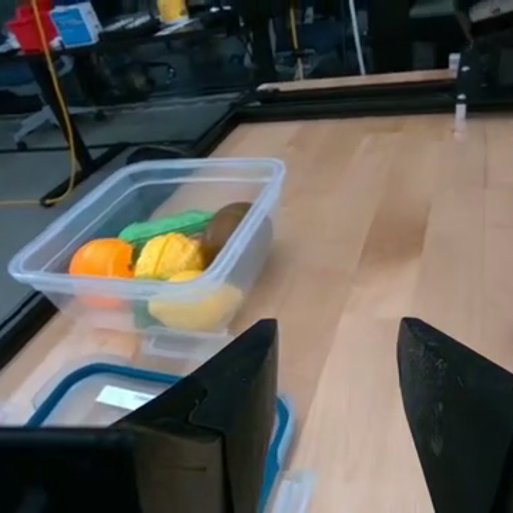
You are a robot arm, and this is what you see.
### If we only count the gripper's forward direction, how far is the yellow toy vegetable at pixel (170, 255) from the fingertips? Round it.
about 22 centimetres

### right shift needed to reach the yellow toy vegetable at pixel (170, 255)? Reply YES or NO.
NO

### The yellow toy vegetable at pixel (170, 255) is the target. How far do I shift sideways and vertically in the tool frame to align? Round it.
left: 11 centimetres and down: 6 centimetres

